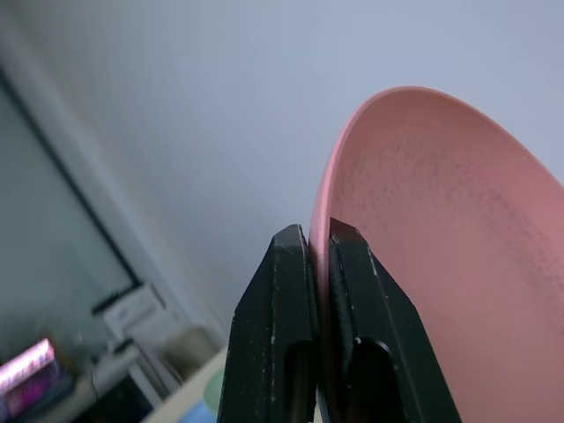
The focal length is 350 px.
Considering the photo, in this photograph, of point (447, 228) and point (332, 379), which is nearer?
point (332, 379)

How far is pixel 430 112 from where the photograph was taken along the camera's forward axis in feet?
0.515

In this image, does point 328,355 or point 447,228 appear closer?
point 328,355

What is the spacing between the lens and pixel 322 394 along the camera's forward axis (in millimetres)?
68

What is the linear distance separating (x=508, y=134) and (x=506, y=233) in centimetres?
5.3

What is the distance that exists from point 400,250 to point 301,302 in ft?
0.289

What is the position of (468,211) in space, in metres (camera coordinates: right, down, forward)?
(0.096, 0.000, 0.175)

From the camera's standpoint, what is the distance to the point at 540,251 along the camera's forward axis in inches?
7.06

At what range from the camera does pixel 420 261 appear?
14.7 cm

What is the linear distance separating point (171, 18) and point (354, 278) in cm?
98.4

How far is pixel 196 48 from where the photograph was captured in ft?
2.836

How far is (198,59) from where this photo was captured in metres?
0.878

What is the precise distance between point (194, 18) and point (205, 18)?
0.036m

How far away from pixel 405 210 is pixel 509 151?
8.4 cm

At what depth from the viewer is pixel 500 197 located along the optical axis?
18.2cm

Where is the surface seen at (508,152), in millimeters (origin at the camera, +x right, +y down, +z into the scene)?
(122, -32, 184)

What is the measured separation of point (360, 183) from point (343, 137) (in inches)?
1.20

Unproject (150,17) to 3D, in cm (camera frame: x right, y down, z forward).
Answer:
(-33.6, -51.2, 90.4)

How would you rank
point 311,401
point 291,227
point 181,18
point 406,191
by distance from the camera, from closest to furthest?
point 311,401, point 291,227, point 406,191, point 181,18

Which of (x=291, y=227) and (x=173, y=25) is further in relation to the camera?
(x=173, y=25)

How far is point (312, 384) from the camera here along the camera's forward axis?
6.2cm

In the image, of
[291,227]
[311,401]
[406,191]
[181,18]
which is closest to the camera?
[311,401]

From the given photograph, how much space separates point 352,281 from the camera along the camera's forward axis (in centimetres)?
6.7
